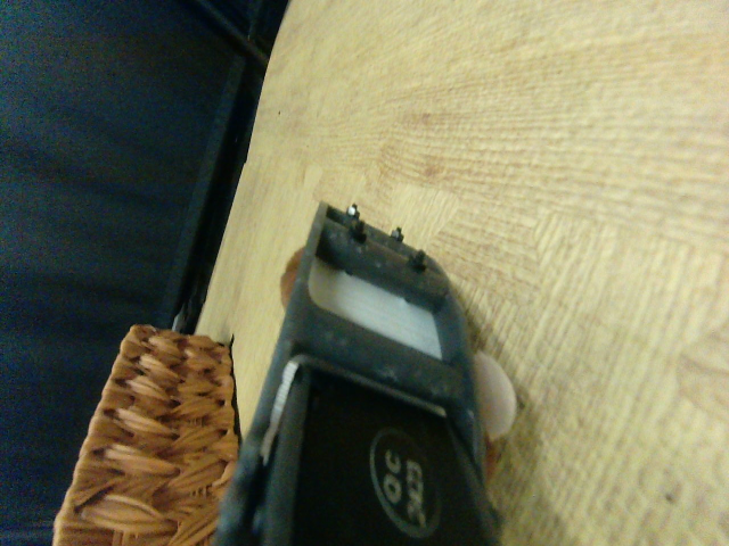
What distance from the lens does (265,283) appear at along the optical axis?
0.258 m

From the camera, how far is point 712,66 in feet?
0.178

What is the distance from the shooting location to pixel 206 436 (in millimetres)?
197

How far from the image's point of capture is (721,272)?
0.047 metres
